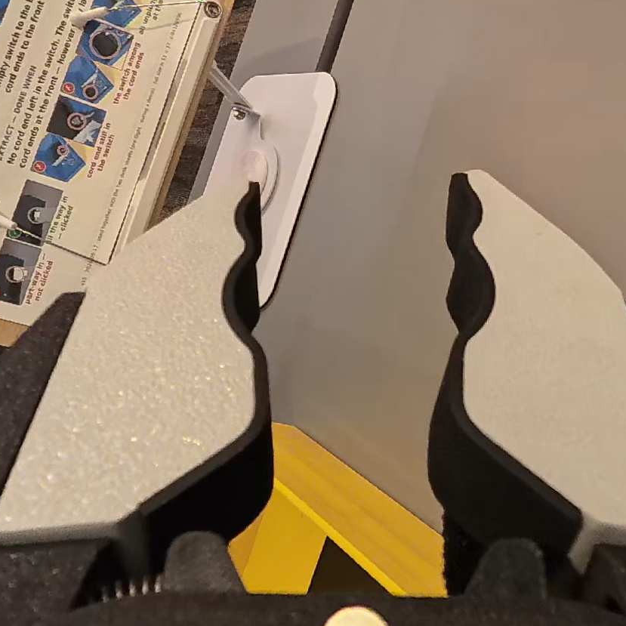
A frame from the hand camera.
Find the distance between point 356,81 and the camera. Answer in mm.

About 498 mm.

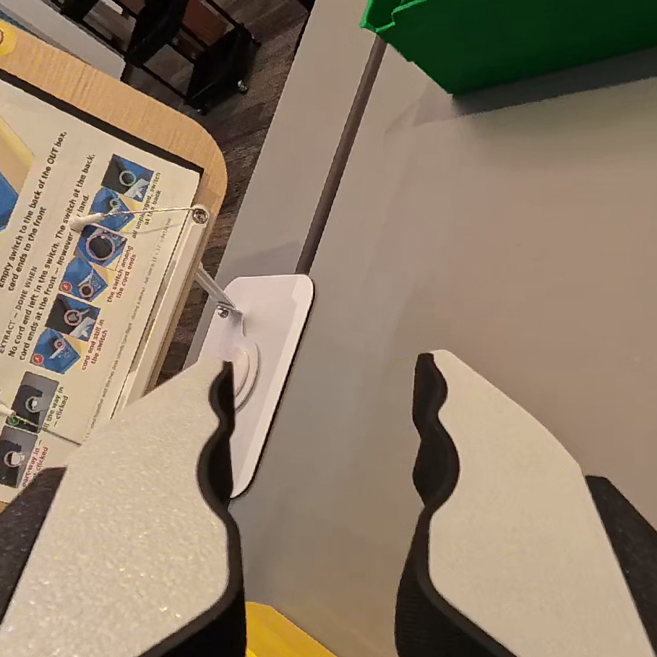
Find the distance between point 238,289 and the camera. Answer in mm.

About 659 mm.

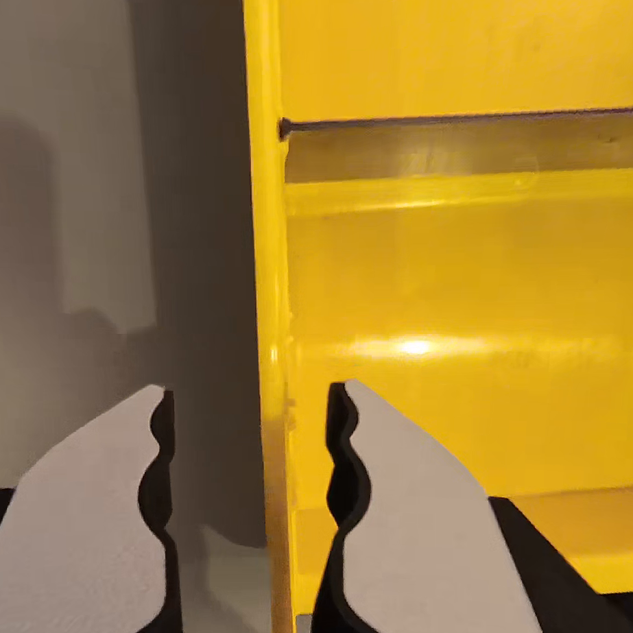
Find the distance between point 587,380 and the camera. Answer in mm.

About 239 mm.

